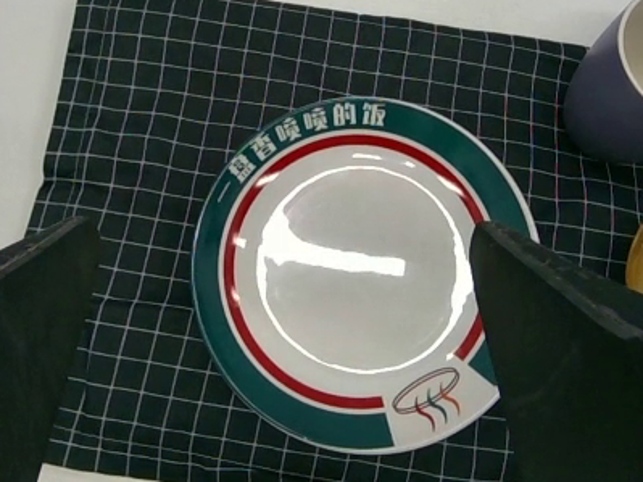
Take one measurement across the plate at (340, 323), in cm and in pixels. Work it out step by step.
True size ≈ 19.4 cm
Edges: (317, 443), (397, 103)
Apparent size = √((397 − 317)² + (443 − 103)²) = 349 px
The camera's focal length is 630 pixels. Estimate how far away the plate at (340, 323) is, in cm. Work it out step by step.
Distance from the camera = focal length × true size / apparent size = 630 × 19.4 / 349 = 35.0 cm
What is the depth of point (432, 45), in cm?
40.2
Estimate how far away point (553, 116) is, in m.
0.394
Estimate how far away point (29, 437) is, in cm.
11.4
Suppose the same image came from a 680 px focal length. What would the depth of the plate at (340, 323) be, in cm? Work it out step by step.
Distance from the camera = focal length × true size / apparent size = 680 × 19.4 / 349 = 37.8 cm
